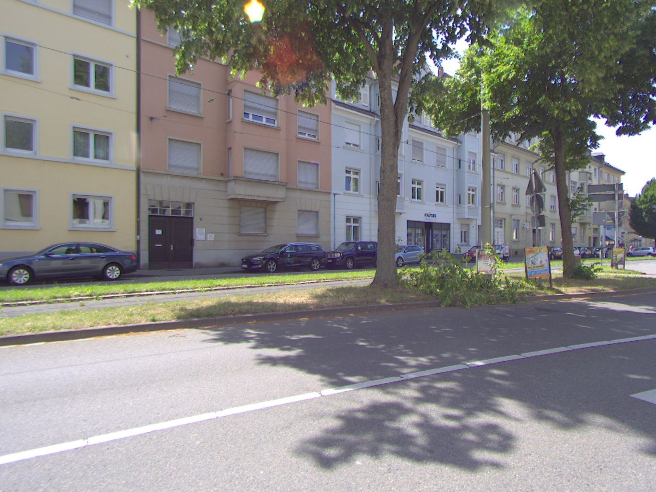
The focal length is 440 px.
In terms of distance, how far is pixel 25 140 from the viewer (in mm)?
19120

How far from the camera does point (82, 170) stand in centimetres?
2034

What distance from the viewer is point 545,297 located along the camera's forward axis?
37.7 feet

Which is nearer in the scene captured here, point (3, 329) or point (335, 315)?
point (3, 329)

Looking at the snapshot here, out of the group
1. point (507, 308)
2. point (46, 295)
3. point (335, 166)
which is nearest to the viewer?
point (507, 308)

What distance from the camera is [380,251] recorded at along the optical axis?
11.6 metres

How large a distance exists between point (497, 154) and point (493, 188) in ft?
12.8

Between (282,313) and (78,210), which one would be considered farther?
(78,210)

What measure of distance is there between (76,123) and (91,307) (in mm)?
13461

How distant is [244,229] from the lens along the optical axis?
26276 mm

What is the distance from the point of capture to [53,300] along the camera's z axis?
1091cm

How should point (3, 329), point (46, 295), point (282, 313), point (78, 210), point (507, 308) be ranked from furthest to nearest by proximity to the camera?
point (78, 210)
point (46, 295)
point (507, 308)
point (282, 313)
point (3, 329)

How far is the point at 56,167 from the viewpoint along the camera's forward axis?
19.6m

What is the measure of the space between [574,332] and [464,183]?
3578cm

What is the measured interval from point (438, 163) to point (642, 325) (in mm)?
33519

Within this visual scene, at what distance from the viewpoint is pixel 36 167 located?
62.8 ft

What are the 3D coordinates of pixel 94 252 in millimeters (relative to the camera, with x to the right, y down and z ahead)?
(-8629, 240, 16637)

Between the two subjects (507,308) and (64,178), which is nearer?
(507,308)

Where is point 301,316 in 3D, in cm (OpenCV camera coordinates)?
(-50, 130, 851)

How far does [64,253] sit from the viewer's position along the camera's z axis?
1609 cm

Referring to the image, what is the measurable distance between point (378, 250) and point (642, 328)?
19.4 ft

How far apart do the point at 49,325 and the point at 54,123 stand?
16.3m

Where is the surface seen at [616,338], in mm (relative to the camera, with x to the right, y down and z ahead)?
(4459, 1373, 6734)
